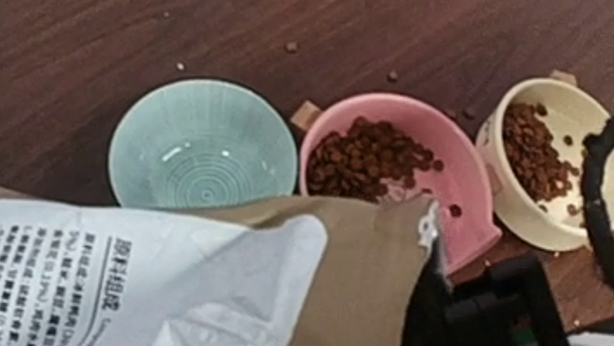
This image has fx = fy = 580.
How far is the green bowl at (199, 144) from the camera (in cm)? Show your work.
Actual span ≈ 10.9 cm
Edges: (111, 144), (294, 144)
Apparent span = 294 − 111 = 183 px
Distance from the camera = focal length × actual span / apparent span = 580 × 10.9 / 183 = 34.5 cm
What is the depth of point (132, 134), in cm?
33.5
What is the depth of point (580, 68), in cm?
49.6
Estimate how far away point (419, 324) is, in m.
0.14
